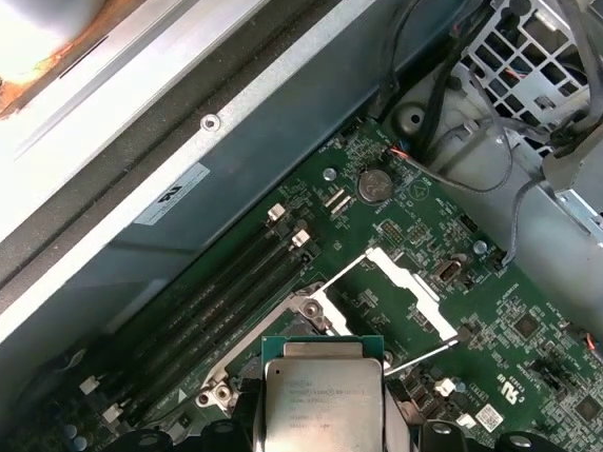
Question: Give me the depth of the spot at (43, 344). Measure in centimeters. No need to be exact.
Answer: 18 cm.

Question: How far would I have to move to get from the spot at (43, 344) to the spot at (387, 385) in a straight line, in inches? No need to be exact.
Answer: 6 in.

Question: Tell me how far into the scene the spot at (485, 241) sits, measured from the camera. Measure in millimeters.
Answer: 251 mm.

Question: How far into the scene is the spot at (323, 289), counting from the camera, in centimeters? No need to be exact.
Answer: 24 cm.

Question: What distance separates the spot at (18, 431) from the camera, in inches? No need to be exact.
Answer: 10 in.

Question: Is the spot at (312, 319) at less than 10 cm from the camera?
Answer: No.

